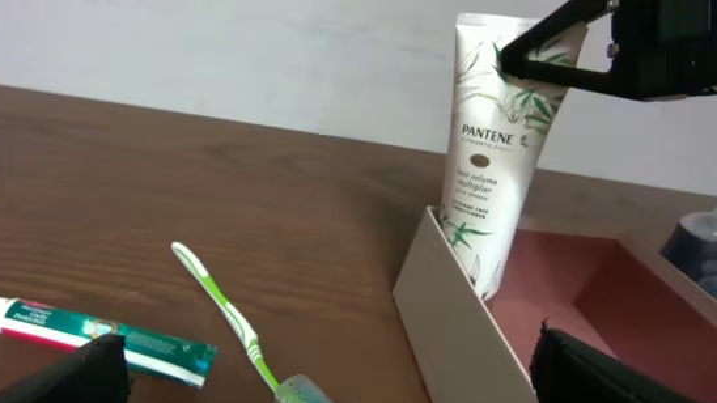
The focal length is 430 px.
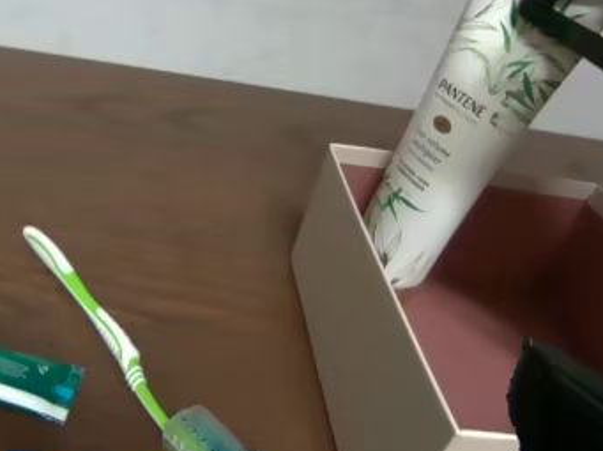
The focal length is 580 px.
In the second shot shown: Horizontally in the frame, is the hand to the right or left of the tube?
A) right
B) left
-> A)
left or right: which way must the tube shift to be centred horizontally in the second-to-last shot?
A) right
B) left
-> B)
